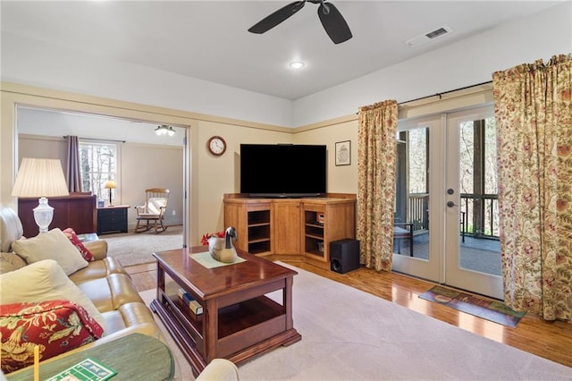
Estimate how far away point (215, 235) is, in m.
2.506
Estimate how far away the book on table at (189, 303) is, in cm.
208.0
